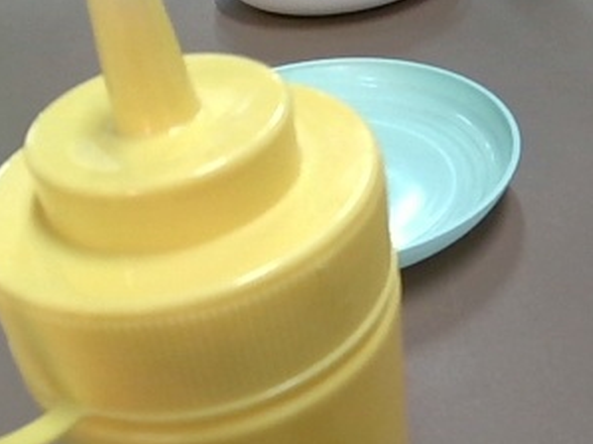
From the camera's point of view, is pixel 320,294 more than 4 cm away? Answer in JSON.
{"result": true}
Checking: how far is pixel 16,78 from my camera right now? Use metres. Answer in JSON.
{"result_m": 0.582}
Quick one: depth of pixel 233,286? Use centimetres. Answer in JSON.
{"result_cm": 9.2}
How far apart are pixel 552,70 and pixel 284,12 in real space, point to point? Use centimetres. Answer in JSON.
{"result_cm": 22.2}
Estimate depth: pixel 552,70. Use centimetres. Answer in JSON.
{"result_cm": 48.2}
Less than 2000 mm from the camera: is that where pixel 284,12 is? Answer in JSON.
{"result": true}
